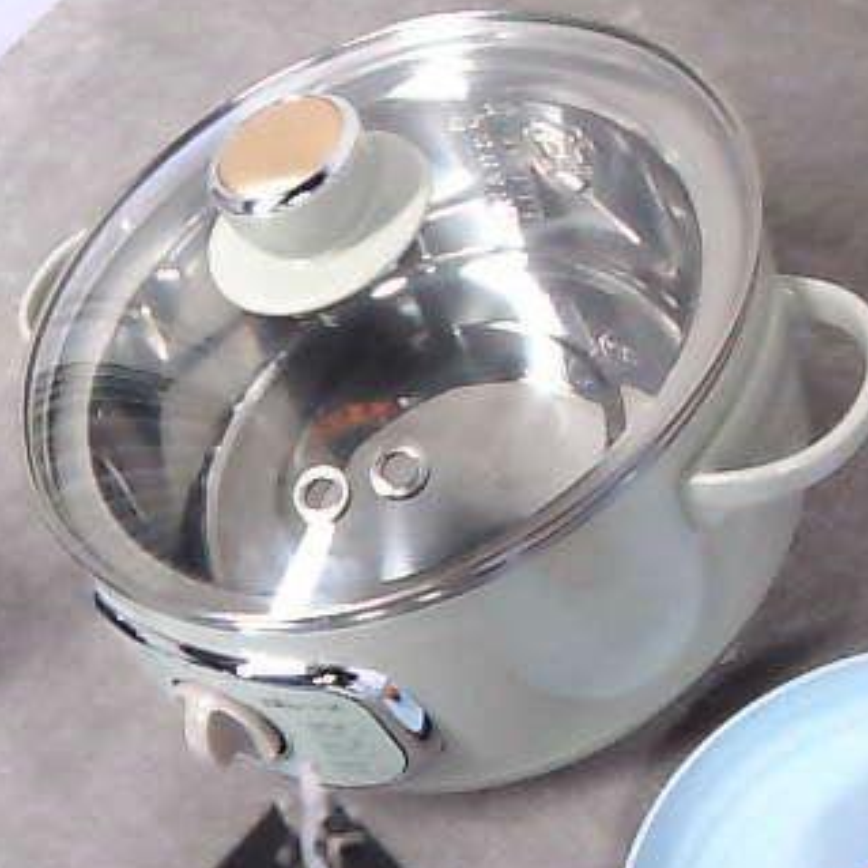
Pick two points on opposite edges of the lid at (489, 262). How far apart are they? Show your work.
Physical size ≈ 23.0 cm
Edge pixels: (49, 513), (736, 123)
Apparent size = √((736 − 49)² + (513 − 123)²) = 790 px
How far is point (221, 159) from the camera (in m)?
0.342
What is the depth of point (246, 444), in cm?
48.2
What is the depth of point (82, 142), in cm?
73.2
